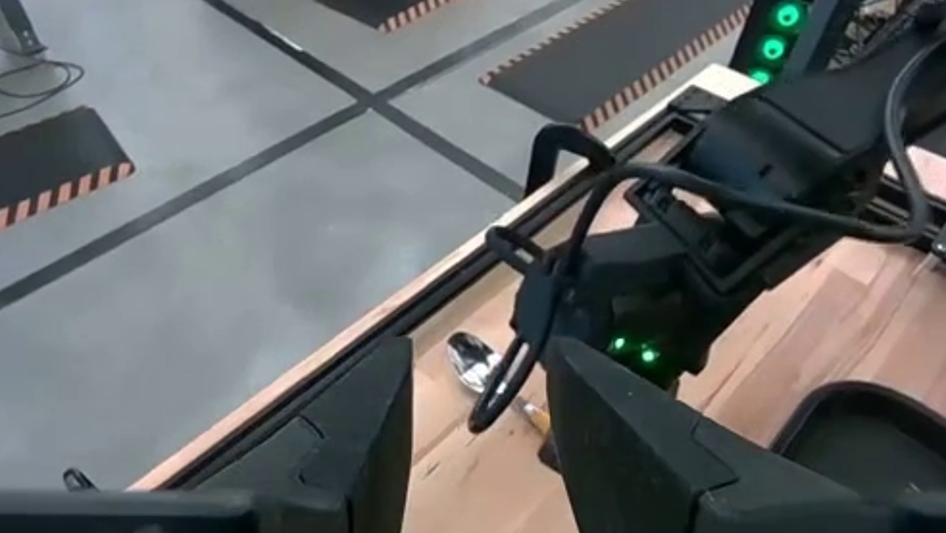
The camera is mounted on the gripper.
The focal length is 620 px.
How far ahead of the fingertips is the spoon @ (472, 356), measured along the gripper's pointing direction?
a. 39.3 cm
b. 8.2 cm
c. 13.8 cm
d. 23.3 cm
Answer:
a
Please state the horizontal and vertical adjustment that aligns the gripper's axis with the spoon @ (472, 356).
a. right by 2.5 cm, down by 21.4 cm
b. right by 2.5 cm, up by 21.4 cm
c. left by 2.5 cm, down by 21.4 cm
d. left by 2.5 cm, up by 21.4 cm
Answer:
a
